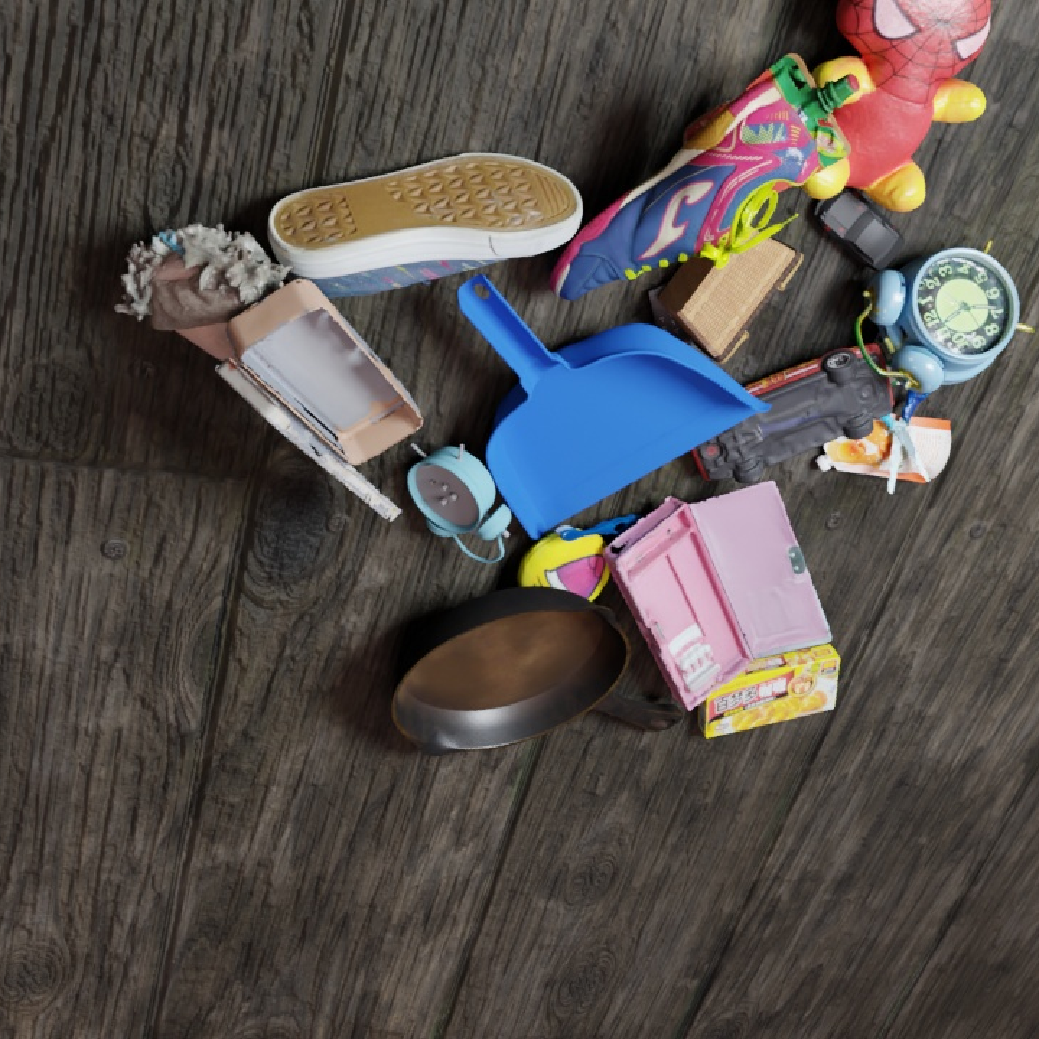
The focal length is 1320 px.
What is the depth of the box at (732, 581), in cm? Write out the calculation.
Edges: (667, 499), (748, 665)
Real size across the view ≈ 17.9 cm
Apparent size = sqrt((748 - 667)^2 + (665 - 499)^2) = 185 px
Distance from the camera = focal length * real size / apparent size = 1320 * 17.9 / 185 = 127.7 cm
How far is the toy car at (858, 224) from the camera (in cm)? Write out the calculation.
Edges: (820, 201), (893, 262)
Real size across the view ≈ 8.2 cm
Apparent size = sqrt((893 - 820)^2 + (262 - 201)^2) = 95 px
Distance from the camera = focal length * real size / apparent size = 1320 * 8.2 / 95 = 113.9 cm
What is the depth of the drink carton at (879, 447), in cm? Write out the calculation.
Edges: (823, 445), (949, 459)
Real size across the view ≈ 12.2 cm
Apparent size = sqrt((949 - 823)^2 + (459 - 445)^2) = 127 px
Distance from the camera = focal length * real size / apparent size = 1320 * 12.2 / 127 = 126.8 cm
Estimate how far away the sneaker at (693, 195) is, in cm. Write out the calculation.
Edges: (563, 299), (795, 107)
Real size across the view ≈ 22.8 cm
Apparent size = sqrt((795 - 563)^2 + (299 - 107)^2) = 301 px
Distance from the camera = focal length * real size / apparent size = 1320 * 22.8 / 301 = 100.0 cm
